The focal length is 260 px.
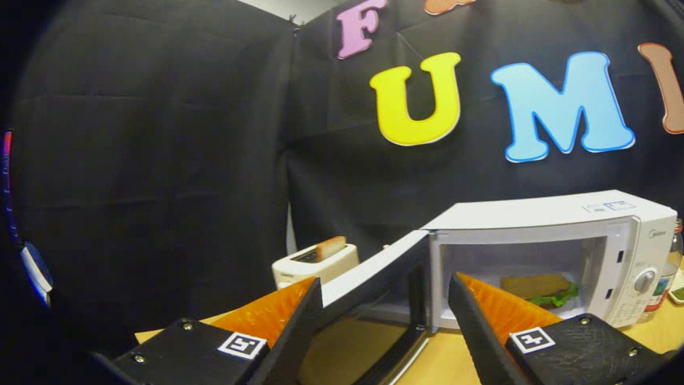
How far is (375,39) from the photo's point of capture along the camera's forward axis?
809mm

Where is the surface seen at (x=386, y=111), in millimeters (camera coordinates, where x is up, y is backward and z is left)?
(293, -779, -134)

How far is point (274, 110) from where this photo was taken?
3.453 feet

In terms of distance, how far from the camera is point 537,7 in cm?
40.4

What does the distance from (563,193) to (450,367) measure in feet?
1.667

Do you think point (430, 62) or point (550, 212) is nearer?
point (550, 212)

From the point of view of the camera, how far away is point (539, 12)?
0.404m

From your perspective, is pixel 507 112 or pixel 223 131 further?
pixel 223 131

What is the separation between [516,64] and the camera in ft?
1.628

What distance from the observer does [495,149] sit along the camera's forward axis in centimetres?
57.2

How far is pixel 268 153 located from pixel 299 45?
639 mm

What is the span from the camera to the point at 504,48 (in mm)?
512

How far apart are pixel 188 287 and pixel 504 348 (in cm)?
97.6

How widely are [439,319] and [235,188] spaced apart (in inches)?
32.65

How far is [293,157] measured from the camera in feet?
3.492

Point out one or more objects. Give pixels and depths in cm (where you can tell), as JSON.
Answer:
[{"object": "microwave", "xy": [553, 239], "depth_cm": 25.2}, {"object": "table", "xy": [449, 382]}]

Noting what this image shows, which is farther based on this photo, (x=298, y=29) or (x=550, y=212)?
(x=298, y=29)

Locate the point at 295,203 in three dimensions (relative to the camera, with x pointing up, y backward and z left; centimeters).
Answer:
(-5.2, -107.2, 19.5)
